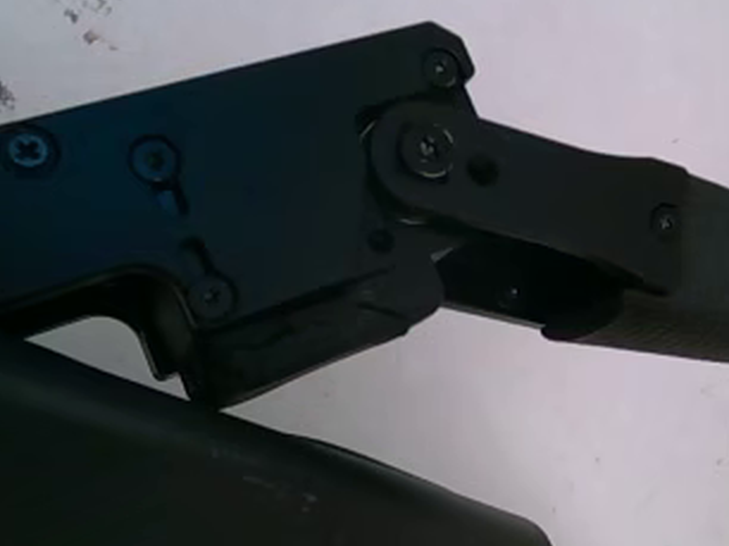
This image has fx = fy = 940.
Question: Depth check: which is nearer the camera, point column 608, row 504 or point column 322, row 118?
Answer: Point column 322, row 118 is closest.

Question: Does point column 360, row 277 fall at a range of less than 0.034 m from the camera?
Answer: No

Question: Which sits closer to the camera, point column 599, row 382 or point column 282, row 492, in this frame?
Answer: Looks like point column 282, row 492.

